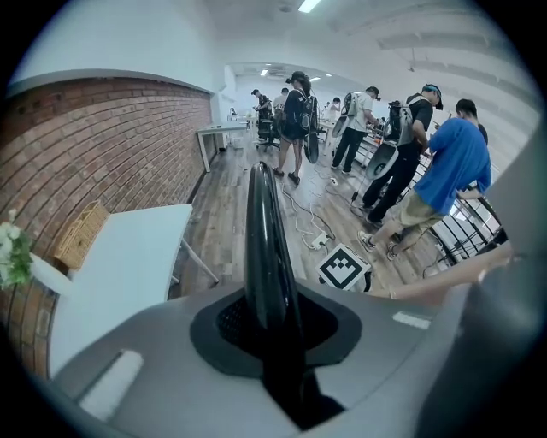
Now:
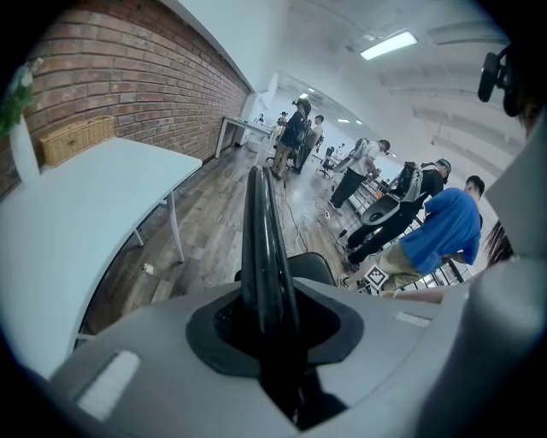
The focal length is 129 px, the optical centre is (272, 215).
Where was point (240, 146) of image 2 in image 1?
[225, 149]
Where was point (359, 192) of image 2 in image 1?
[361, 147]
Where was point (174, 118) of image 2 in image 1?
[152, 162]
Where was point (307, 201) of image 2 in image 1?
[309, 175]
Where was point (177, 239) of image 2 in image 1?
[202, 265]
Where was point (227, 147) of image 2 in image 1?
[214, 156]
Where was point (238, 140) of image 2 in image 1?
[220, 145]
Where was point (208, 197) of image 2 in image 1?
[215, 213]
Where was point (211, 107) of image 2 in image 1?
[180, 131]
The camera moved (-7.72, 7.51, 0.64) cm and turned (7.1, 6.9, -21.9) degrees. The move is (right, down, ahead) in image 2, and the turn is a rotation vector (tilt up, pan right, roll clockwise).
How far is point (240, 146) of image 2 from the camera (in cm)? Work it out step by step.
In image 1: (225, 149)
Lens distortion: too large to triangulate
Depth by eye: about 323.6 cm
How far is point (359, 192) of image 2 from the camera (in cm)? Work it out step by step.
In image 1: (361, 147)
Lens distortion: too large to triangulate
Depth by eye: about 330.6 cm
